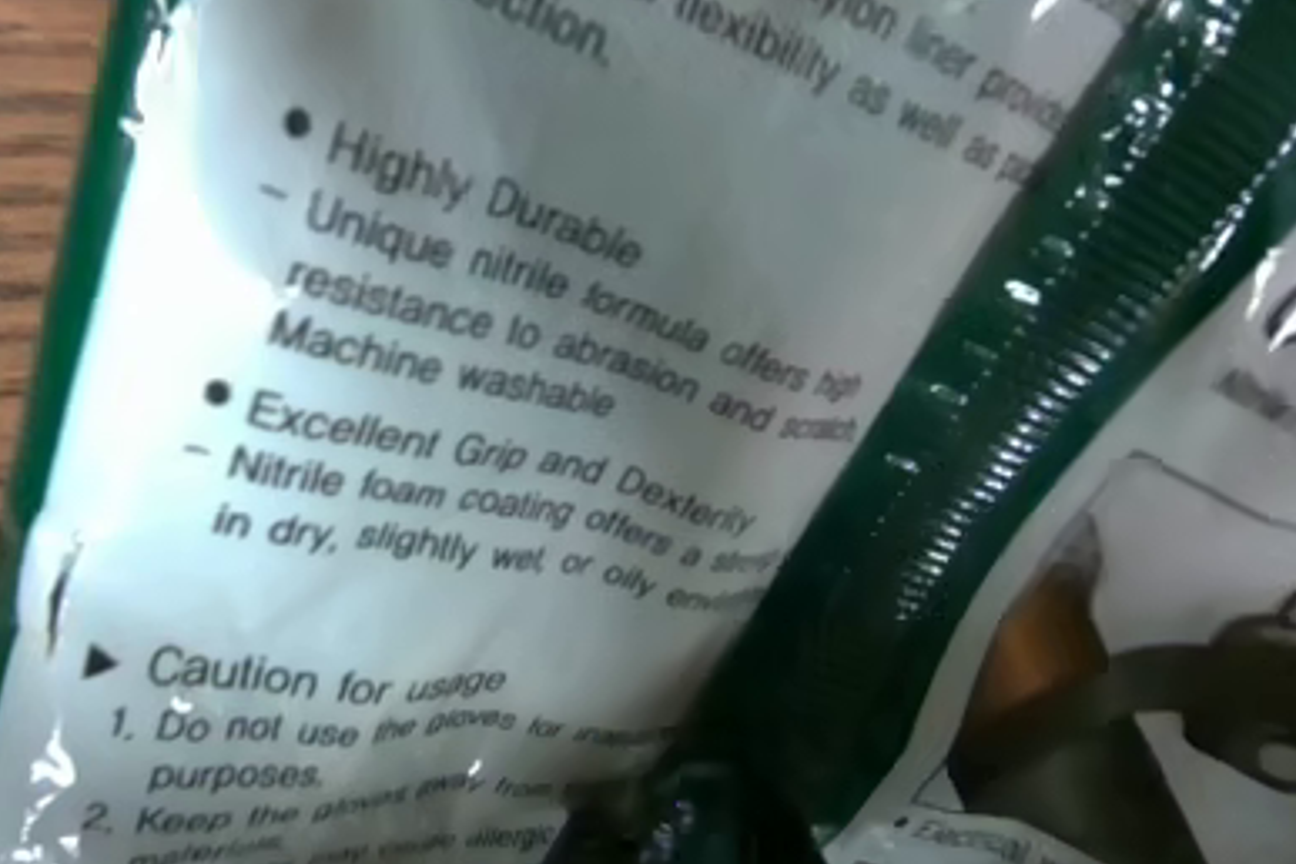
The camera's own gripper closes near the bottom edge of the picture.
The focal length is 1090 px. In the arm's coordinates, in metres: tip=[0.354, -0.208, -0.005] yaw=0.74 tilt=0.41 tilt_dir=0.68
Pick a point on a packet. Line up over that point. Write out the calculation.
Packet: pixel (564, 142)
Spot straight below the gripper: (658, 844)
Error right in the image ≈ -0.005 m
Error up in the image ≈ 0.060 m
Image right, in the arm's axes = (cos(yaw), sin(yaw)) = (cos(0.74), sin(0.74)) = (0.738, 0.674)
Image up, in the arm's axes = (-sin(yaw), cos(yaw)) = (-0.674, 0.738)
Move = error right × image right + error up × image up = -0.005 × (0.738, 0.674) + 0.060 × (-0.674, 0.738) = (-0.044, 0.041) m
New position = tip + move = (0.354, -0.208) + (-0.044, 0.041) = (0.310, -0.167) m
Distance to move = √((-0.044)² + 0.041²) = 0.060 m
Lined up before moving (within 0.02 m)? 0.060 ≥ 0.02, so no
